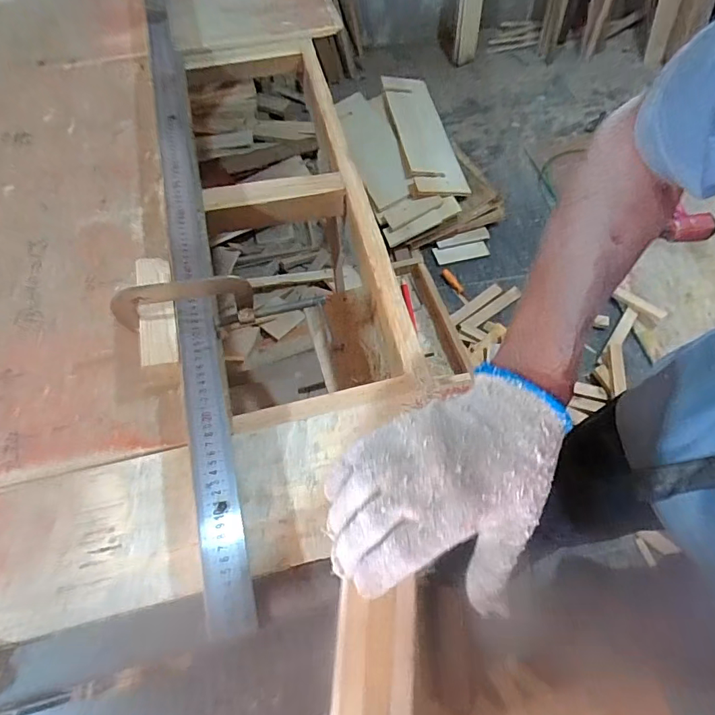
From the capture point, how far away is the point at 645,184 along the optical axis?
1.094 ft

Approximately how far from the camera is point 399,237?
158.4 cm

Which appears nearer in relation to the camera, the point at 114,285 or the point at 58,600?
the point at 58,600

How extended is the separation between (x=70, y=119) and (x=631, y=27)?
243.5 centimetres

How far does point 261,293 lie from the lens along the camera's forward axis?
59.06 inches

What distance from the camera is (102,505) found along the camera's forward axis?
1.557ft

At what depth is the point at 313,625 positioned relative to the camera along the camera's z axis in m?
0.43

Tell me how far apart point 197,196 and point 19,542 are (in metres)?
0.50

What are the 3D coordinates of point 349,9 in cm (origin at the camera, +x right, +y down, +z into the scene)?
(-3.4, -151.1, 199.6)

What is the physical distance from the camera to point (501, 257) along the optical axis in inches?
63.66

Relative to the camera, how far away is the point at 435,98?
1.96 m

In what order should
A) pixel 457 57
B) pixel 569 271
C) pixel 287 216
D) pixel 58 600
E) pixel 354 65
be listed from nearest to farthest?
pixel 569 271 < pixel 58 600 < pixel 287 216 < pixel 457 57 < pixel 354 65

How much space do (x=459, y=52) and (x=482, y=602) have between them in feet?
7.50

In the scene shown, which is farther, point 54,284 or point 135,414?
point 54,284

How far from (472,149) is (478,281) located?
2.053ft

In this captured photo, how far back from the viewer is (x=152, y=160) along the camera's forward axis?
2.496 feet

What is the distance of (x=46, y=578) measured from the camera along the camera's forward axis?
0.44m

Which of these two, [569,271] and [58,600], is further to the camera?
[58,600]

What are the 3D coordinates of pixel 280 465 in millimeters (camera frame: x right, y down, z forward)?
(-84, 118, 500)

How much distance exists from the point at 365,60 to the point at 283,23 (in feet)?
4.97

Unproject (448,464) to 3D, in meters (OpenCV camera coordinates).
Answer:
(0.056, 0.065, 0.280)

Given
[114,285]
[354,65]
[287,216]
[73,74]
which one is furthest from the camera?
[354,65]

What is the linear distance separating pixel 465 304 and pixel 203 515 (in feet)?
4.06
